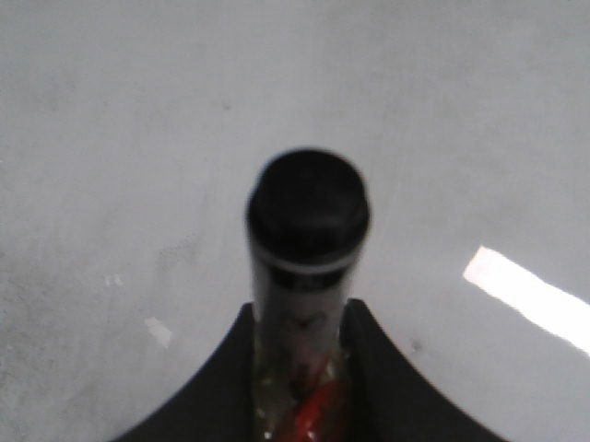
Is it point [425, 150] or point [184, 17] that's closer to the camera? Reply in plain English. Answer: Closer: point [425, 150]
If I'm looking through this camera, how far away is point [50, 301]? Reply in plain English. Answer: It's about 22.2 centimetres away.
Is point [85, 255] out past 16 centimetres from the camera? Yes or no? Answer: Yes.
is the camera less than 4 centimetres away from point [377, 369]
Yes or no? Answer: No.
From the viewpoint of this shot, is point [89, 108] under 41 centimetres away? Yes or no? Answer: Yes.
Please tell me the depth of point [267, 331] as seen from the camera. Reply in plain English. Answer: It's about 9.3 centimetres away.
